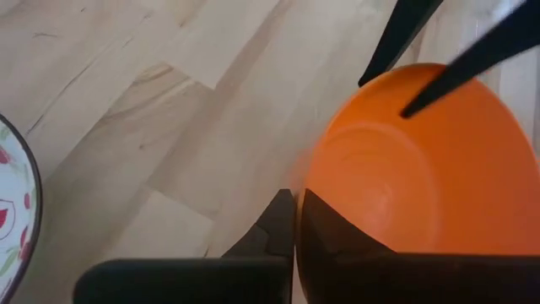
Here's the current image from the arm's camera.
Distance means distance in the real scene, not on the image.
Q: distance between pixel (341, 122) and pixel (367, 201)?

I'd say 4.1 cm.

distance from camera to pixel (461, 100)?

About 12.5 cm.

Depth to pixel (485, 159), please.

About 12.8 cm from the camera.

Estimate, in the real 3D scene, the distance from pixel (461, 100) to pixel (485, 159).

About 3.0 cm apart.

Compute the depth of pixel (99, 241) in camera coordinates.

It's about 15.0 cm away.

Estimate the true distance between pixel (113, 253) and pixel (99, 241).

approx 1.0 cm

